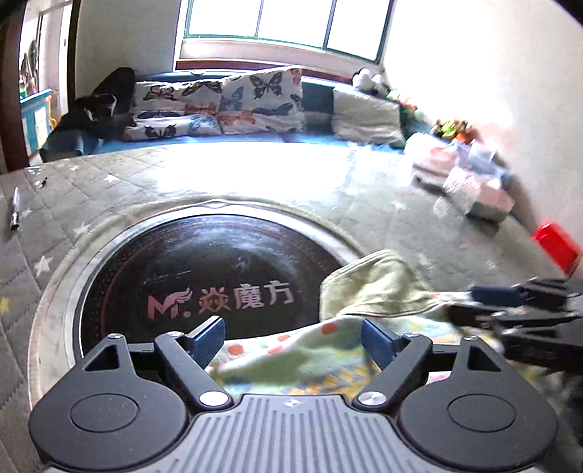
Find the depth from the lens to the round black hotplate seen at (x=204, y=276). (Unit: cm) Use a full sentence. The estimated depth of the round black hotplate seen at (x=204, y=276) from the camera is 21.2 cm.
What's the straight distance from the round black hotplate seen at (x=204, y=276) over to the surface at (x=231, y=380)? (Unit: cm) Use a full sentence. The vector from the round black hotplate seen at (x=204, y=276) to the surface at (x=231, y=380) has a length of 10.0 cm.
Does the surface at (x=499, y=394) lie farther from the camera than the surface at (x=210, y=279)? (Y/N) N
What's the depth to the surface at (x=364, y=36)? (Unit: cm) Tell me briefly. The surface at (x=364, y=36) is at a depth of 210.8 cm.
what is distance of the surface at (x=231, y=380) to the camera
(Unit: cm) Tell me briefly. The camera depth at the surface at (x=231, y=380) is 13.7 cm.
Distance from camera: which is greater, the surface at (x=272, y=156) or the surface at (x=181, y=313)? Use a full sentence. When the surface at (x=272, y=156) and the surface at (x=181, y=313) are compared by camera distance, the farther is the surface at (x=272, y=156).
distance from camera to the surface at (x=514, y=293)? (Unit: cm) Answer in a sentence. The distance from the camera to the surface at (x=514, y=293) comes out to 17.4 cm.
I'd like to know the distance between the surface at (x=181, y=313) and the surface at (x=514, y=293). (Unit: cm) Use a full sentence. A string stretched from the surface at (x=181, y=313) to the surface at (x=514, y=293) would measure 27.2 cm.
